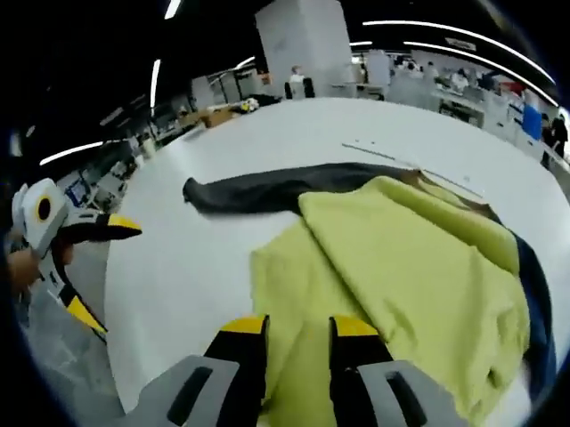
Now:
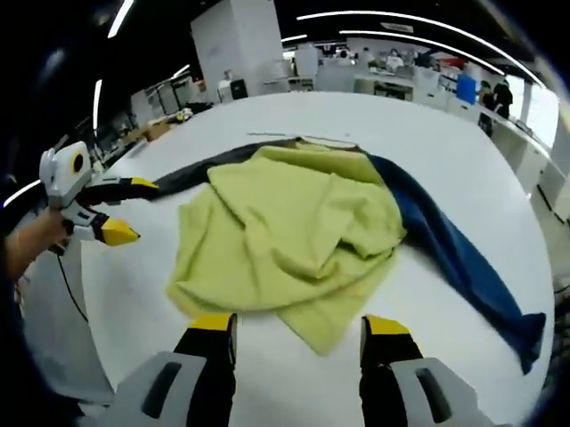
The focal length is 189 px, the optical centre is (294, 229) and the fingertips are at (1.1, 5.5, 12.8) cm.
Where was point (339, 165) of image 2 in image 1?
[482, 237]
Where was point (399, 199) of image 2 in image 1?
[529, 300]
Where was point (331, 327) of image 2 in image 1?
out of view
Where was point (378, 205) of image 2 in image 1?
[515, 310]
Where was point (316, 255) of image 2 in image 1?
[469, 394]
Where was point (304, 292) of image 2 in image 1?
out of view
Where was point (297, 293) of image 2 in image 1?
out of view
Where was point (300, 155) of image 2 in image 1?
[435, 207]
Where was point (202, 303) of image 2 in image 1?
out of view
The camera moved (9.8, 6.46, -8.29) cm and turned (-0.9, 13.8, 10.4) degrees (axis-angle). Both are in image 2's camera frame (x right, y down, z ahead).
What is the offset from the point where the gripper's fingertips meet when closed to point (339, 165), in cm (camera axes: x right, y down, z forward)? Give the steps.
Same point in image 1: (482, 237)
Lens distortion: too large to triangulate
Estimated depth ~ 24.9 cm
Right of the camera ~ 6.3 cm
Down from the camera ~ -9.0 cm
Offset = (right, down, depth) - fingertips = (6.3, -9.0, 24.9) - (1.1, 5.5, 12.8) = (5.2, -14.5, 12.1) cm
Is that point where the fingertips would close? no
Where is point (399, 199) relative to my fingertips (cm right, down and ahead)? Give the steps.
Same point in image 1: (529, 300)
Lens distortion: too large to triangulate
Estimated depth ~ 19.6 cm
Right of the camera ~ 12.3 cm
Down from the camera ~ -3.5 cm
Offset = (right, down, depth) - fingertips = (12.3, -3.5, 19.6) - (1.1, 5.5, 12.8) = (11.2, -9.0, 6.8) cm
Is that point where the fingertips would close? no
